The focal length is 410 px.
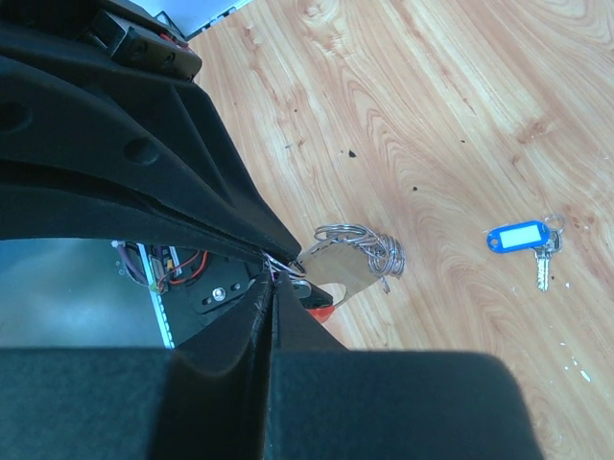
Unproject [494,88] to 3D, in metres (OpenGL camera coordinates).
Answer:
(0.179, 0.135, -0.398)

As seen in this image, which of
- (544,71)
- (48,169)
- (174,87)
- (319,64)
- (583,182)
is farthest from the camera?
(319,64)

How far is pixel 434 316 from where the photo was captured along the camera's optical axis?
366mm

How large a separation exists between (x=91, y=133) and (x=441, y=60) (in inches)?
15.86

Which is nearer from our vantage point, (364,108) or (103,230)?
(103,230)

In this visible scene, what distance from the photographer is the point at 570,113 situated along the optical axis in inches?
14.69

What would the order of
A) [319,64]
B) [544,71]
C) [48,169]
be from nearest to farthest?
[48,169], [544,71], [319,64]

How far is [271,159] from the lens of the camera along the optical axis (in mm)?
451

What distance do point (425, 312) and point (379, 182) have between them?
131 millimetres

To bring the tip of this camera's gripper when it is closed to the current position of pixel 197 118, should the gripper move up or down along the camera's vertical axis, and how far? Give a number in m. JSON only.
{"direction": "up", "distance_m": 0.062}

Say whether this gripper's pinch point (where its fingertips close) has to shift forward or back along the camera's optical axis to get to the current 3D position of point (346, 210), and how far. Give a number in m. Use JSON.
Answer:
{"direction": "forward", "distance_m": 0.264}

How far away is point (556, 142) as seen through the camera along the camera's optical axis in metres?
0.371

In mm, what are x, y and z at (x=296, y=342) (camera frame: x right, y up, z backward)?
(-2, -23, -84)

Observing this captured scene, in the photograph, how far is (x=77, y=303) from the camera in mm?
480

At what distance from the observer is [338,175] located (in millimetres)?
424

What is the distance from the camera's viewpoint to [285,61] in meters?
0.475

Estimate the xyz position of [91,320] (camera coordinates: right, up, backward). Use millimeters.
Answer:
(-250, -105, -467)

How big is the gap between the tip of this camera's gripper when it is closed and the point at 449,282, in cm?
26.1

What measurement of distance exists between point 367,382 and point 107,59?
117mm

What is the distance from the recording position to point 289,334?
87 millimetres

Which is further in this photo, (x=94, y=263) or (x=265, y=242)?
(x=94, y=263)

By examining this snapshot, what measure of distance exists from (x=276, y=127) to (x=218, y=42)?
0.155 metres

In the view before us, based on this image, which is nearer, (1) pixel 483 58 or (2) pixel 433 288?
(2) pixel 433 288

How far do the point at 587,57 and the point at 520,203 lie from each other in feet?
0.494

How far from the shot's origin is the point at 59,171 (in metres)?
0.105

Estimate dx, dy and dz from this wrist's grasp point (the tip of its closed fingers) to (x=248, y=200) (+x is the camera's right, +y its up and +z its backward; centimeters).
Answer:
(-1.1, 3.0, -1.2)

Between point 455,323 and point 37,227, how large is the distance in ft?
1.092
